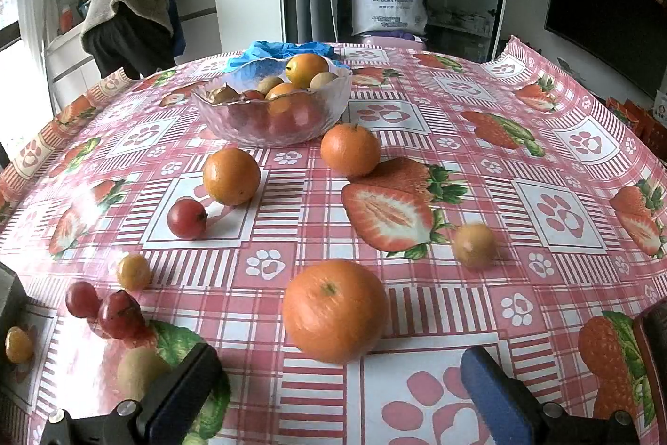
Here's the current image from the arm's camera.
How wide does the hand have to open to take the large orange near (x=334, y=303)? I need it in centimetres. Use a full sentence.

A gripper closing on the large orange near (x=334, y=303) needs an opening of about 3.8 cm.

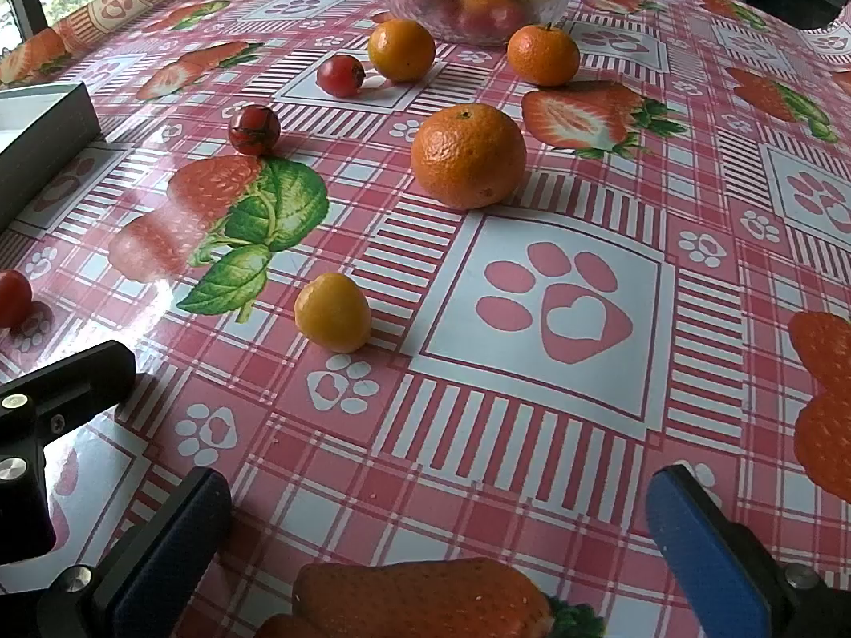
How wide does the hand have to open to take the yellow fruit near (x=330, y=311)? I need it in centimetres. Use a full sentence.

A gripper closing on the yellow fruit near (x=330, y=311) needs an opening of about 2.2 cm.

